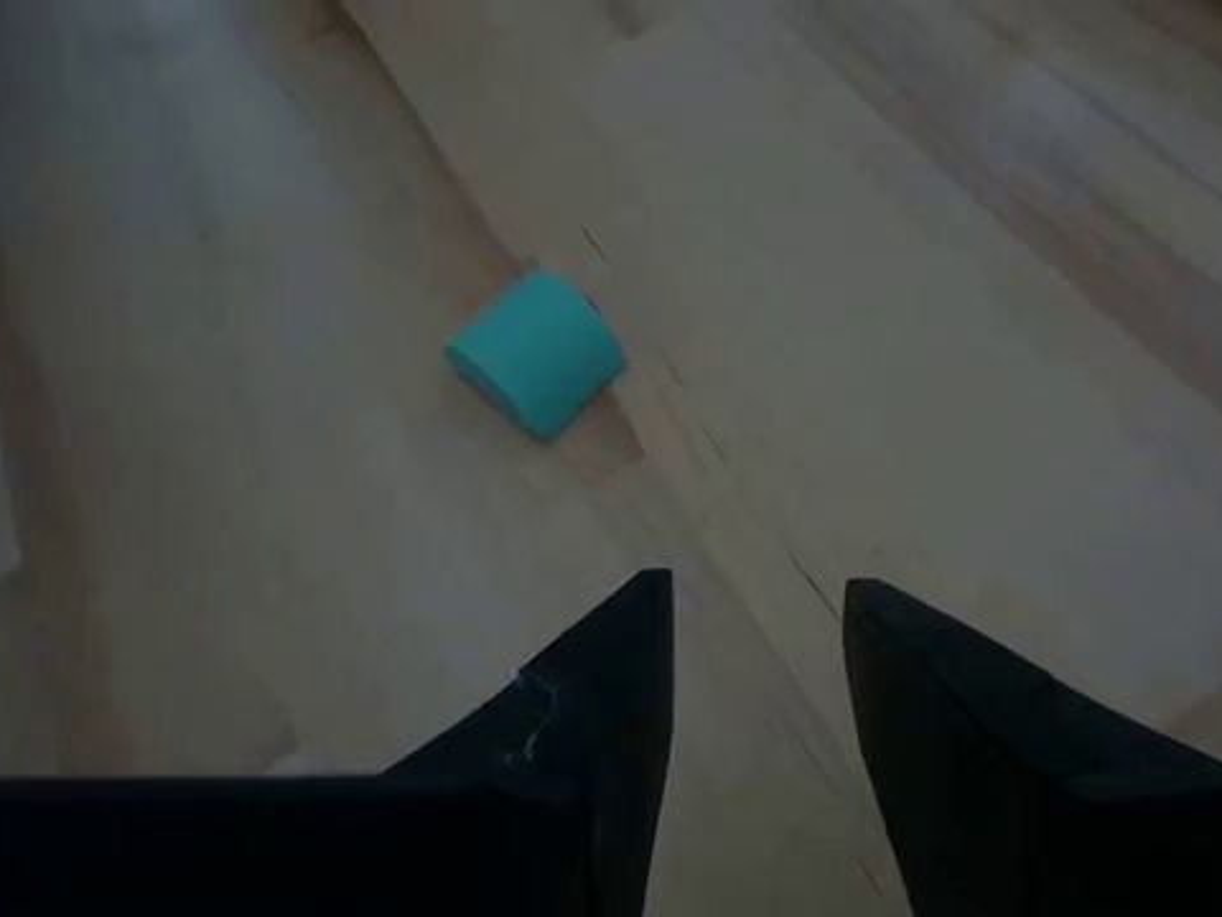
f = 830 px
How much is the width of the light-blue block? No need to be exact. About 3 centimetres.
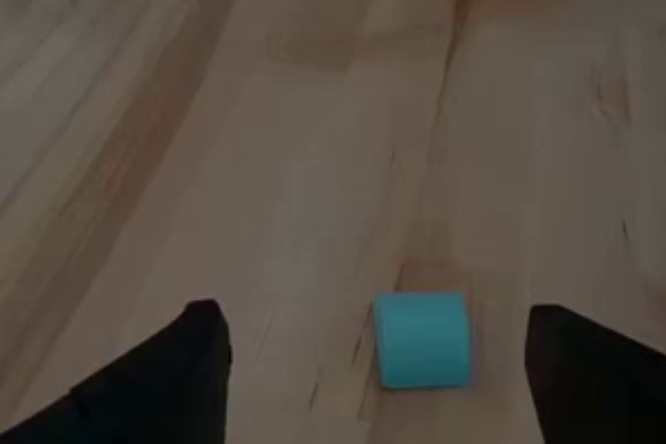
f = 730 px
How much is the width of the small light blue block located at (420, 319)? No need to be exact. About 3 centimetres.
